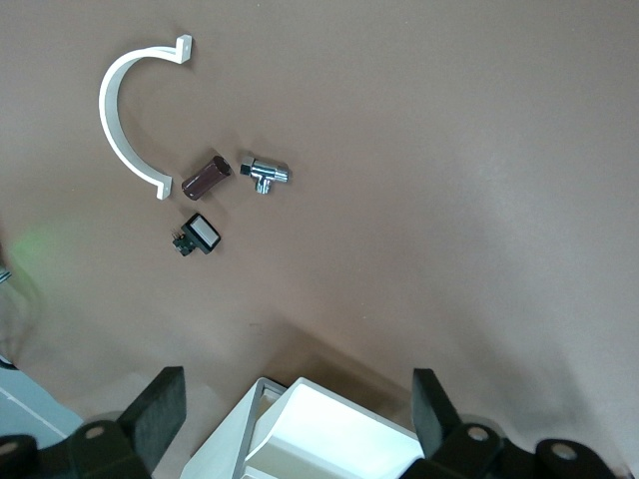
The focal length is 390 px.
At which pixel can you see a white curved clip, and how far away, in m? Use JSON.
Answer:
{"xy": [110, 107], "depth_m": 0.460}

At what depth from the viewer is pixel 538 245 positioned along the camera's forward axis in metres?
0.495

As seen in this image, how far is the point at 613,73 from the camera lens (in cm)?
39.2

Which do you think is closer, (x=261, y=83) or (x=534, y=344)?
(x=261, y=83)

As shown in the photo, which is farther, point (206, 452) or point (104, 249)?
point (206, 452)

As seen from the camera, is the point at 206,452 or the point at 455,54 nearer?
the point at 455,54

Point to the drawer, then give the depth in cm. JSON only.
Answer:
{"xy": [329, 440], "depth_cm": 62.7}

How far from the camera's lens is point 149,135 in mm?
485

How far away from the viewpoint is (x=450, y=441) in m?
0.105

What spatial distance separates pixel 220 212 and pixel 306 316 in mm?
207

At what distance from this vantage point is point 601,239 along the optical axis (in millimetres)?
480

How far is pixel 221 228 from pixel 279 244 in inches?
3.30

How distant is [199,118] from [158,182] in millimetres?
98

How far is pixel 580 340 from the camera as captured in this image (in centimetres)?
56.2

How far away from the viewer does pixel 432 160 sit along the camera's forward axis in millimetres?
457

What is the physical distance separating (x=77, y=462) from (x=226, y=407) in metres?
0.701

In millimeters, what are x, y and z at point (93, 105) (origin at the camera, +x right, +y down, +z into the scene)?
(-284, -172, 475)

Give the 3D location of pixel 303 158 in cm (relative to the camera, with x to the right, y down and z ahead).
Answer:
(-2.4, -10.5, 47.5)

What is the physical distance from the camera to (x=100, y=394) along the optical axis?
0.761 metres
